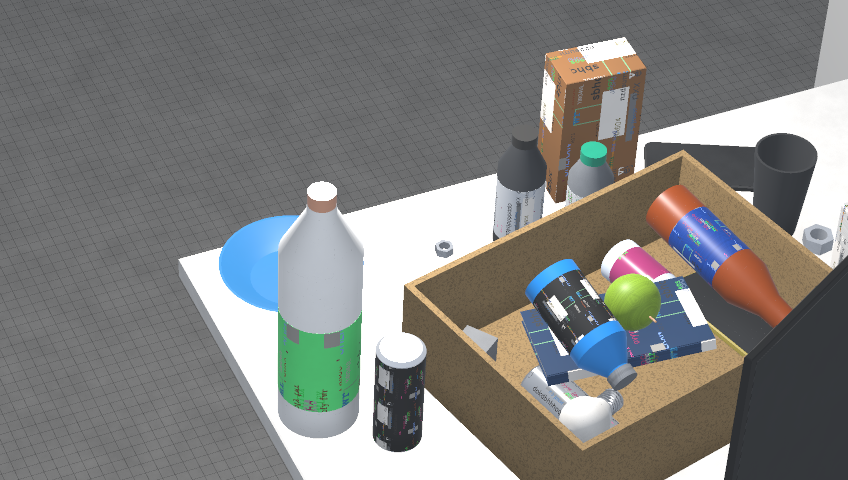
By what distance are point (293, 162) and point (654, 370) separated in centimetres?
136.3

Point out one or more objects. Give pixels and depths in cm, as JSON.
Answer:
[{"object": "nut", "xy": [822, 238], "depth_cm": 308.7}]

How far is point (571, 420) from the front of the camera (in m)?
2.73

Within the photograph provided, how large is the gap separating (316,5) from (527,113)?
44.6 cm

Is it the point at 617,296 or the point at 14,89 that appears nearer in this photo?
the point at 617,296

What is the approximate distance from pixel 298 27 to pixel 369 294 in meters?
1.51

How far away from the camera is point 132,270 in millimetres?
3964

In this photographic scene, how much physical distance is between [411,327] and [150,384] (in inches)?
39.93

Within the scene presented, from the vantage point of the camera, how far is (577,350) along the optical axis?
9.048ft

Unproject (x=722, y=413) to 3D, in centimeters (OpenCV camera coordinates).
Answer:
(31.6, 18.4, 279.0)

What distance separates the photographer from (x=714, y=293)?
293.4 cm

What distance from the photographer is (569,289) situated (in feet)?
9.09

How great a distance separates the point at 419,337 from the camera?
112.03 inches

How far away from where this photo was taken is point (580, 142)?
3069mm

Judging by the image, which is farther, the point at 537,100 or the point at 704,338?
the point at 537,100

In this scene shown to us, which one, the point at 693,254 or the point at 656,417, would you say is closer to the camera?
the point at 656,417

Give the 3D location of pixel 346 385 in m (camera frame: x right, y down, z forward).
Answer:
(-0.082, 0.154, 2.782)

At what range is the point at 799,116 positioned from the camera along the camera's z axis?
3.26 meters
